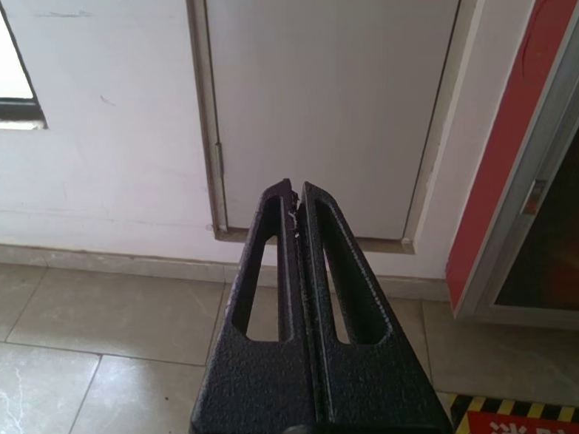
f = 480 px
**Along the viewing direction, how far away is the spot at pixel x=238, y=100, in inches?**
44 in

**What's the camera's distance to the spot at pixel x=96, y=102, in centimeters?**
111 cm

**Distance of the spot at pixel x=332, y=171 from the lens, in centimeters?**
124 cm

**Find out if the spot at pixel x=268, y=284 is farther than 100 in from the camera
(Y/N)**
N

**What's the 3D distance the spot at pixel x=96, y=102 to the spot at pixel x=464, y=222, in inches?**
37 in

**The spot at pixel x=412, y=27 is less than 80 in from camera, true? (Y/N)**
Y

